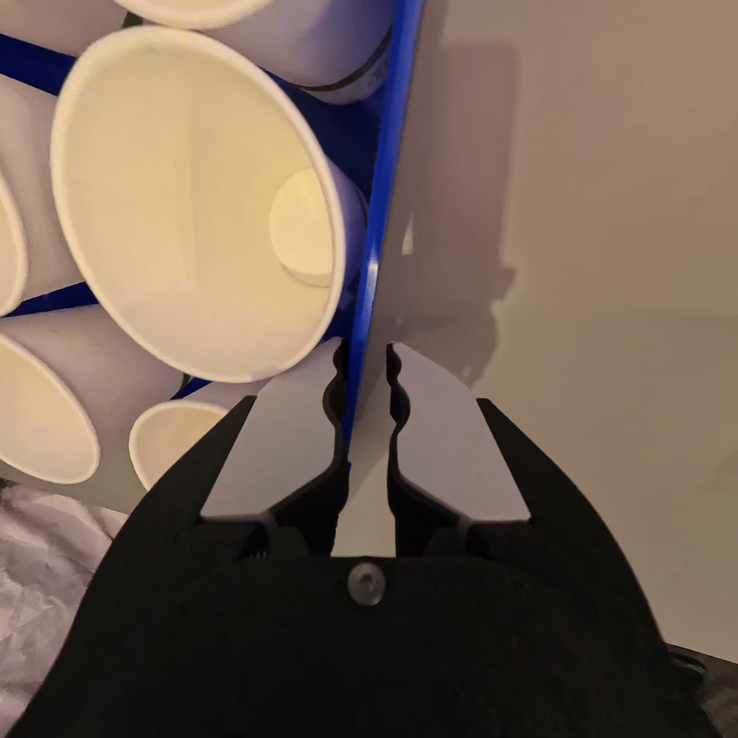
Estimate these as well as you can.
**How far is it from the spot at pixel (500,529) over to the spot at pixel (162,426)? Answer in millimeters. Return JSON.**
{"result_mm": 136}

**Distance of the spot at pixel (161,56) from the lens? Answer in millimeters. Return JSON.**
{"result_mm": 75}

**Which one is closer to the lens, the spot at pixel (500,529) or the spot at pixel (531,366), in this image? Return JSON.**
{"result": "spot at pixel (500,529)"}

**What is the distance between the camera and the spot at pixel (622,251)? Answer in millimeters. Return JSON.**
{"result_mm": 160}

**What's the 3D distance the spot at pixel (161,56) to the spot at pixel (77,341)? Answer in millimeters. Return JSON.**
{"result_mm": 128}

